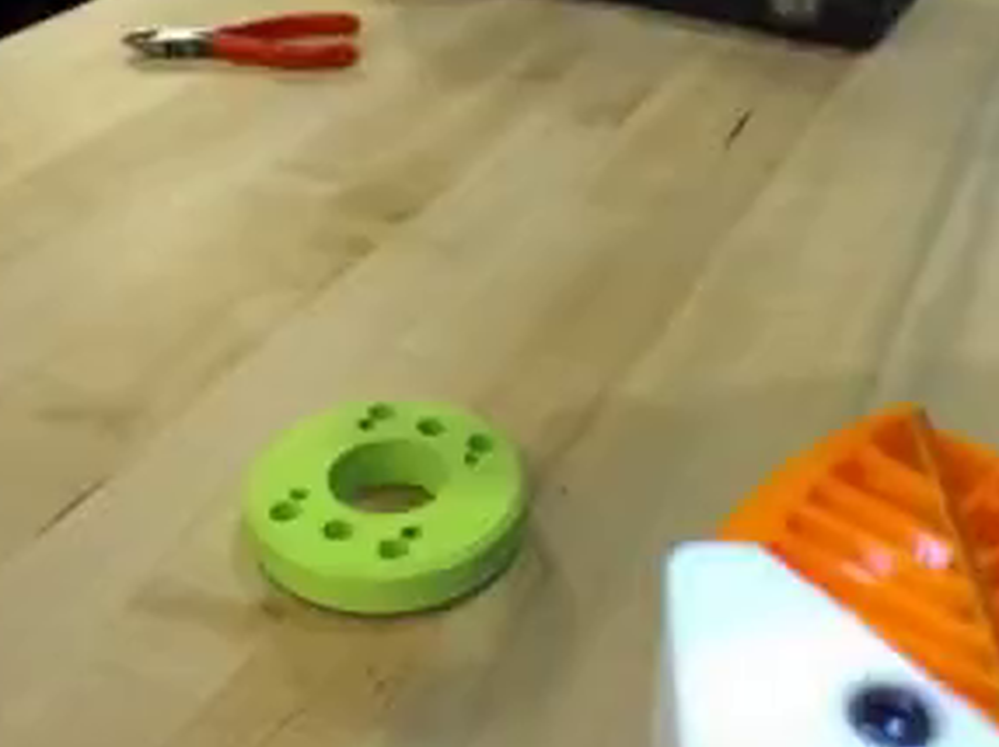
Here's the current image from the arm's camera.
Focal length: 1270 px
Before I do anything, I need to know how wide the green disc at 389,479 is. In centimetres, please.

~9 centimetres

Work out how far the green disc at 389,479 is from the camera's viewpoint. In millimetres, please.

~426 millimetres

